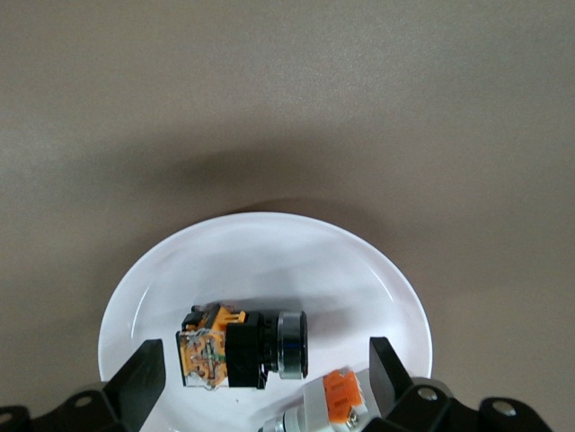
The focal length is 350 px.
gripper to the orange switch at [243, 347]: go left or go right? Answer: left
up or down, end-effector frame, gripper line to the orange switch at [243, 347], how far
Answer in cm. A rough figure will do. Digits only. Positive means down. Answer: +1
